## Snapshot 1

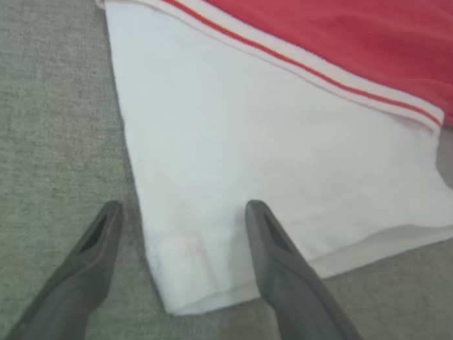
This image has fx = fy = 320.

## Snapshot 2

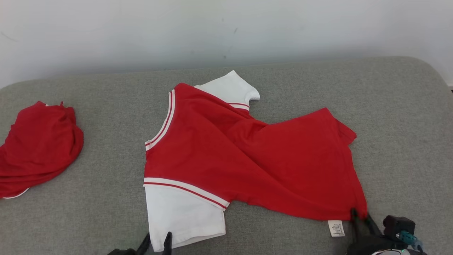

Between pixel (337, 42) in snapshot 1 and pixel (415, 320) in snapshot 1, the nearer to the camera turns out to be pixel (415, 320) in snapshot 1.
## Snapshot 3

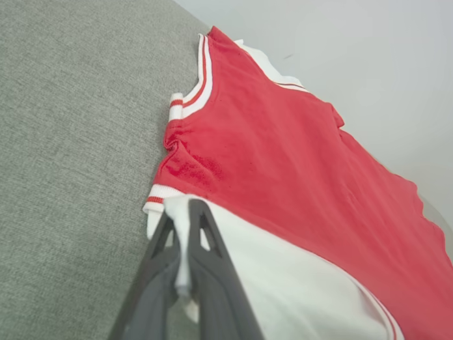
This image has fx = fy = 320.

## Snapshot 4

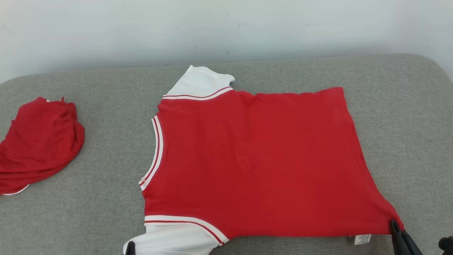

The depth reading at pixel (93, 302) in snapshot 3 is 12.8 centimeters.
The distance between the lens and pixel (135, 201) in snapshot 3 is 16.9 centimeters.
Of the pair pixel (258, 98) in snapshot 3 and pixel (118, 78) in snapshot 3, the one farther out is pixel (258, 98) in snapshot 3.
